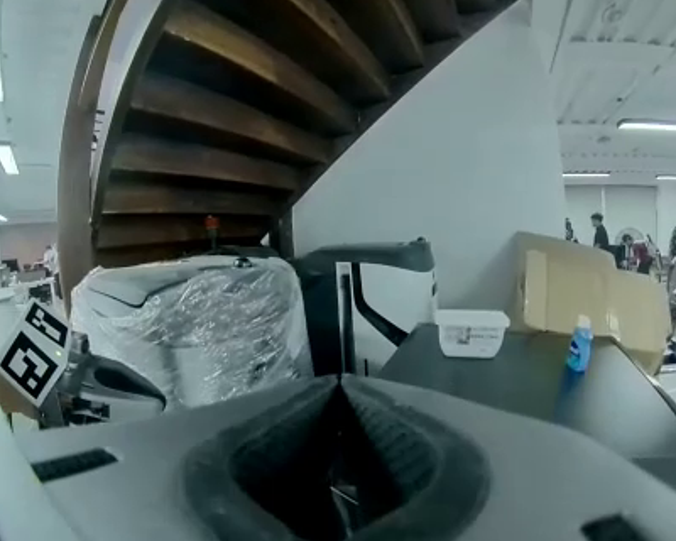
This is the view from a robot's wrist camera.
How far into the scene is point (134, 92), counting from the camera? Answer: 22.0 inches
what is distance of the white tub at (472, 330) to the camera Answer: 20.7 inches
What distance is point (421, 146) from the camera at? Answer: 51.4 inches
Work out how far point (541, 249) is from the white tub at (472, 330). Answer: 32.6 inches
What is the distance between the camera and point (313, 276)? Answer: 45.4 inches
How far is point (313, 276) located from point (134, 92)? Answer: 38.6 inches
